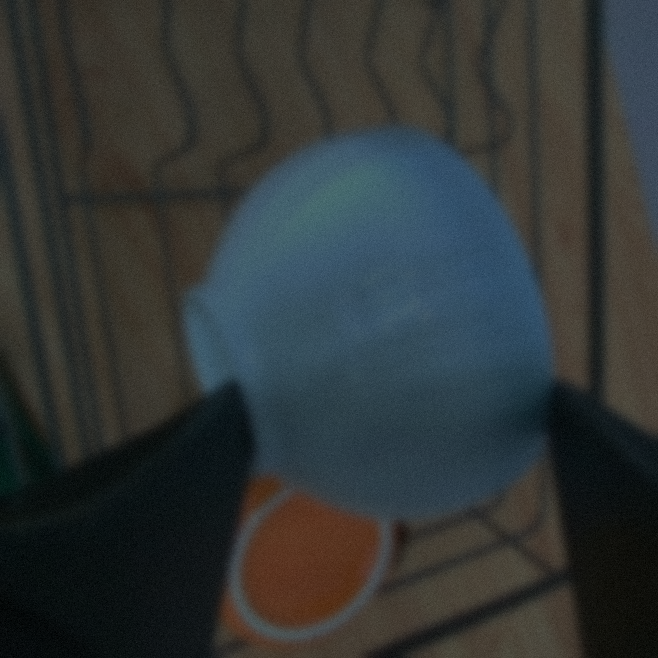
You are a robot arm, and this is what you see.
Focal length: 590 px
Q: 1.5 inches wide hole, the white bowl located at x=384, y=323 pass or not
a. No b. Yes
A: a
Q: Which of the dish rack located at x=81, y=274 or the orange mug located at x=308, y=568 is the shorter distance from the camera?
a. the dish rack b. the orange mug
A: b
